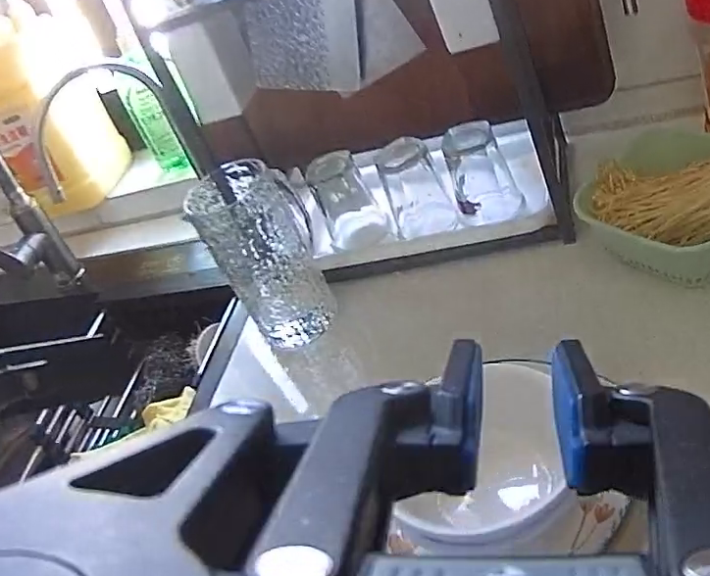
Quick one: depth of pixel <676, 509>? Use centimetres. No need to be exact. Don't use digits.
six centimetres
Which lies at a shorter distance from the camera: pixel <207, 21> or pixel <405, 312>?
pixel <207, 21>
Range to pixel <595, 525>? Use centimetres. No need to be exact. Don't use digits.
thirty-six centimetres
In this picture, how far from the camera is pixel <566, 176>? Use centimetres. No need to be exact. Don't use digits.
sixty-five centimetres
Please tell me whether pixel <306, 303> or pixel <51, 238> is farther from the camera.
pixel <51, 238>
